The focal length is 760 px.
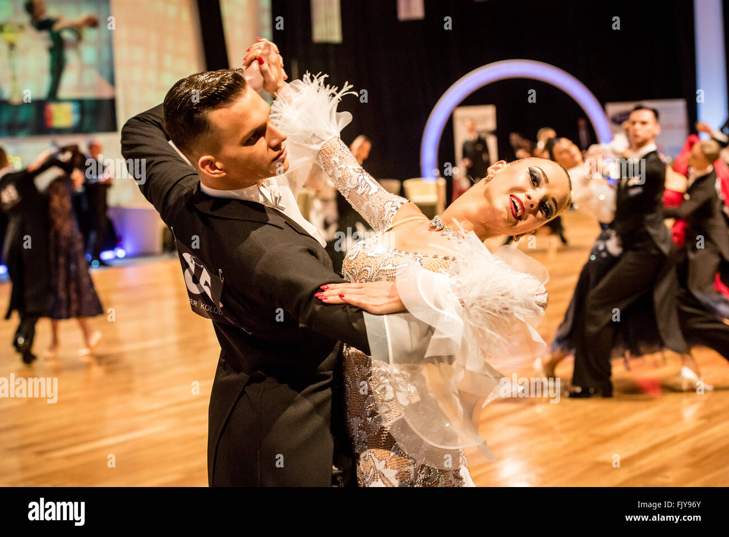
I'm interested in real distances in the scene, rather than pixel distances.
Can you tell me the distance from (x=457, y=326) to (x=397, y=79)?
12532 millimetres

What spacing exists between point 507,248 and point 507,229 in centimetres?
31

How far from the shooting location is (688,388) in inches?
184

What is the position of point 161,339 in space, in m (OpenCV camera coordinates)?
(-1.74, 0.60, 6.53)

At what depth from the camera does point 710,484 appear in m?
3.21

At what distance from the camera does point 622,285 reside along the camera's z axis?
181 inches

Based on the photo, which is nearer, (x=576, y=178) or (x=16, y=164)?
(x=576, y=178)

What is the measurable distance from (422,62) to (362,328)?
13.0 m

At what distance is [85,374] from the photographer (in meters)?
5.52

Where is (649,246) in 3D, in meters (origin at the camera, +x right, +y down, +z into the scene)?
(1.70, -0.13, 4.55)

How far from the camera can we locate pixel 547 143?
18.8 feet

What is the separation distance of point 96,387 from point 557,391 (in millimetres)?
3045

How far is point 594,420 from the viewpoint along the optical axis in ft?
13.8

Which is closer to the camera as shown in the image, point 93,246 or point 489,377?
point 489,377

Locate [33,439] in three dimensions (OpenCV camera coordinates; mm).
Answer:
(-1821, 940, 4199)

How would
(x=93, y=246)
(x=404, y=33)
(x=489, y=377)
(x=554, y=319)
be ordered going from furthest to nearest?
(x=404, y=33) > (x=93, y=246) > (x=554, y=319) > (x=489, y=377)

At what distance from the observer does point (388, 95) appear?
13.1 m

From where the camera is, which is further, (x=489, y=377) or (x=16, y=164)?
(x=16, y=164)

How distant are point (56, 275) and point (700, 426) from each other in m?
4.70

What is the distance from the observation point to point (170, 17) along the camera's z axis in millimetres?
12531

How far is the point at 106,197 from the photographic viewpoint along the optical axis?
1088 centimetres

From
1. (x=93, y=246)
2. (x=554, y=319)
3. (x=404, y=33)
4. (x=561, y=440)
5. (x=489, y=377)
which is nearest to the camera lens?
(x=489, y=377)

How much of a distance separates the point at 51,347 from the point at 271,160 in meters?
5.30
